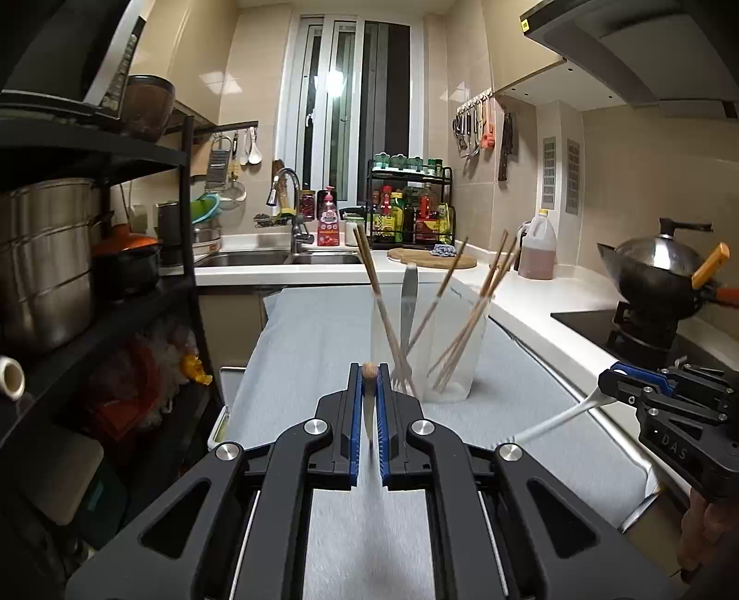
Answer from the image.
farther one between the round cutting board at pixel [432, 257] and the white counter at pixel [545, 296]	round cutting board
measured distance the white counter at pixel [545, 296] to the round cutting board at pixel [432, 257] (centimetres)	45.4
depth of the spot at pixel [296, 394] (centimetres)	37.3
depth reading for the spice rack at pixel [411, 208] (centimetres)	129.0
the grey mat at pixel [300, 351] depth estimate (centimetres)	49.1
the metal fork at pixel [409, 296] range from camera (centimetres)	31.0
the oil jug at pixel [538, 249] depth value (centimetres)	84.4
